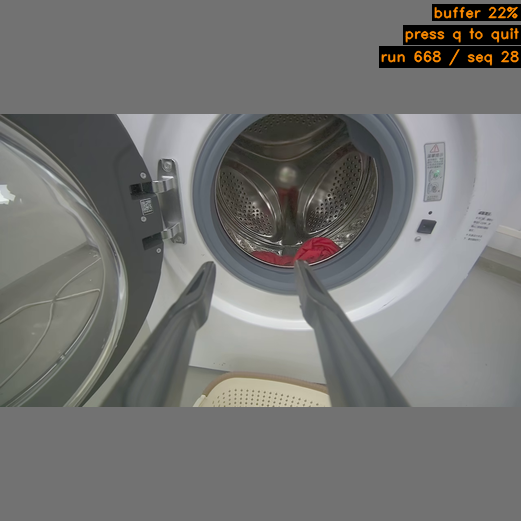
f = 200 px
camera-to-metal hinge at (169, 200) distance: 33 cm
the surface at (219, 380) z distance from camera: 41 cm
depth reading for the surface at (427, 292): 35 cm
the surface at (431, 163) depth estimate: 27 cm
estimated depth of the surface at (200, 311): 9 cm
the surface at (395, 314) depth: 39 cm
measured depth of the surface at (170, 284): 41 cm
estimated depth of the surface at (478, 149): 24 cm
